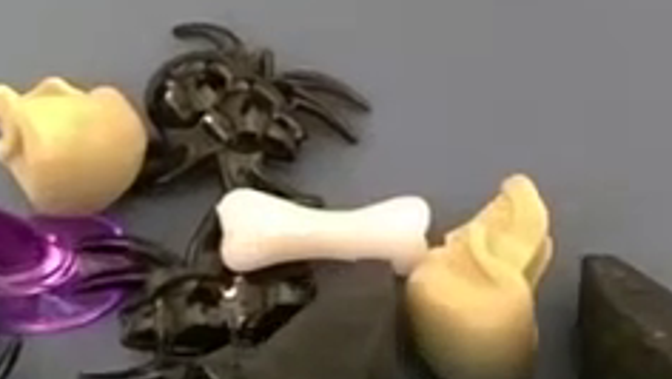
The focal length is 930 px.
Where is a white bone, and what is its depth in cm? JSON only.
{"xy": [326, 232], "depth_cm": 11.0}
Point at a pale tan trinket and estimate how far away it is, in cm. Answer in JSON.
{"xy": [476, 317], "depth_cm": 9.9}
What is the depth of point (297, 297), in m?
0.108
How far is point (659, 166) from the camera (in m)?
0.118
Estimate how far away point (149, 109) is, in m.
0.120
